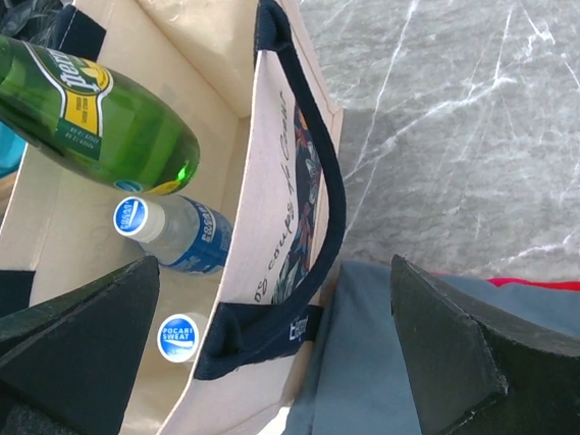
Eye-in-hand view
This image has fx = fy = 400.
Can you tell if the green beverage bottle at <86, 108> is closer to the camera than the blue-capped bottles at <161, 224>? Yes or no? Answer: Yes
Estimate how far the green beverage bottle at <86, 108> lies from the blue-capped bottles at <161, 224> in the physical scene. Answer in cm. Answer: ~11.7cm
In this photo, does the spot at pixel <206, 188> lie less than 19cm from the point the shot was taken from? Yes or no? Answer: No
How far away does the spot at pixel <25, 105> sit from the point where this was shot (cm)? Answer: ~17.3cm
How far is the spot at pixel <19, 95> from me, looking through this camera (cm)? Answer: ~17.0cm
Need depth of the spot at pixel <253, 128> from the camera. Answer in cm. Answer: ~21.3cm
